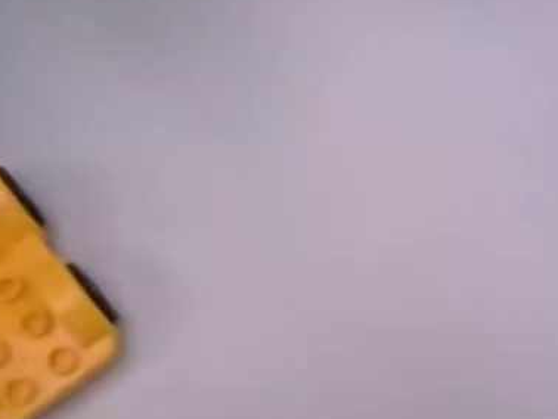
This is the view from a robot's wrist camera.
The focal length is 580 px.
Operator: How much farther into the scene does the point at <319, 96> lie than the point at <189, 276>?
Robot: 3.6 centimeters
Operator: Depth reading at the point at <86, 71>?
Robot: 26.2 centimeters
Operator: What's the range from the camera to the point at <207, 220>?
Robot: 23.7 centimeters
